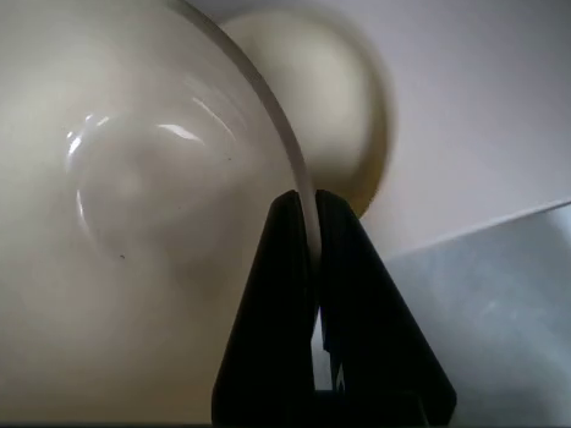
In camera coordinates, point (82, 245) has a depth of 17.6 cm.
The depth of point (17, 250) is 16.7 cm.
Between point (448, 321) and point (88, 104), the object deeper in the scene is point (448, 321).
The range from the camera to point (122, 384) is 15.9 cm.
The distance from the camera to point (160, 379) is 15.8 cm.
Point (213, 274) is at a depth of 16.6 cm.
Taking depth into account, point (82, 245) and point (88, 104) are 6.1 cm apart.
